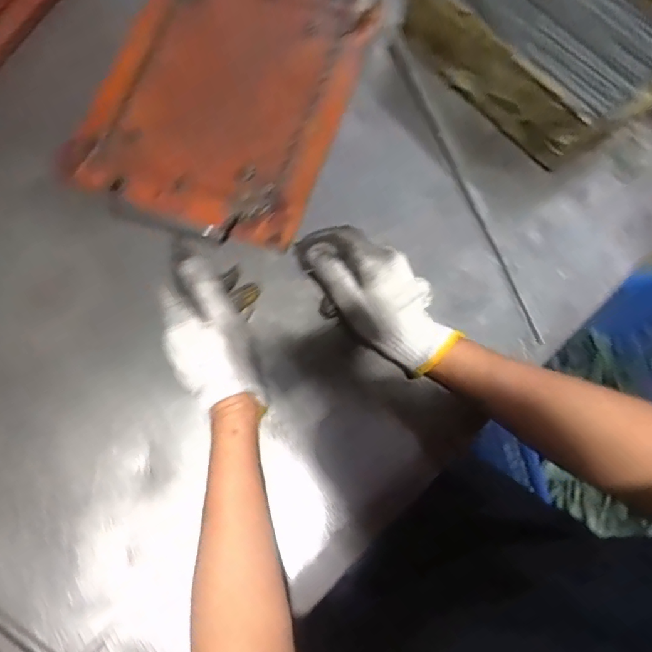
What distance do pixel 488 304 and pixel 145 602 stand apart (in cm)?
41.0

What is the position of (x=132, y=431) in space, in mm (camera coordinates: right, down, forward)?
(-177, 96, 428)

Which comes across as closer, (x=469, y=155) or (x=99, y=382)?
(x=99, y=382)

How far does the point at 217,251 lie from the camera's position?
48.6cm

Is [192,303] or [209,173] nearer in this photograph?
[192,303]

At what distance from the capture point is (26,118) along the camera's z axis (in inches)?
23.23

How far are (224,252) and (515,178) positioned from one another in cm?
29.3

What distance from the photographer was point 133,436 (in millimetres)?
427

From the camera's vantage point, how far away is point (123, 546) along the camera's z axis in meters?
0.399

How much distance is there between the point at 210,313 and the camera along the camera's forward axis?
1.306ft

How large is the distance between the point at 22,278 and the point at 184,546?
0.306 meters

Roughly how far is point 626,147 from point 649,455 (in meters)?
0.319

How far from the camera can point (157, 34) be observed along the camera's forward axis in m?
0.518

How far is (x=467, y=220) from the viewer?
1.691 feet

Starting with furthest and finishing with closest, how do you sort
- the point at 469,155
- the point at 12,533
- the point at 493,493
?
the point at 469,155 → the point at 493,493 → the point at 12,533

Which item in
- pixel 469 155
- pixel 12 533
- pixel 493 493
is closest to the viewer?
pixel 12 533

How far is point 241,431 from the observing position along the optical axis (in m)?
0.381

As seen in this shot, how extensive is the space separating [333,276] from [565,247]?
0.240m

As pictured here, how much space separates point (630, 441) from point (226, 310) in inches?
12.37

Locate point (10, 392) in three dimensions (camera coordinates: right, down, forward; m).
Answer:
(-0.293, 0.061, 0.425)

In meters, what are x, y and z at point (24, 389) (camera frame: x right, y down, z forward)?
(-0.280, 0.059, 0.427)

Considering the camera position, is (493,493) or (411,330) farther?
(493,493)

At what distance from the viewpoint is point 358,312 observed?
0.428m
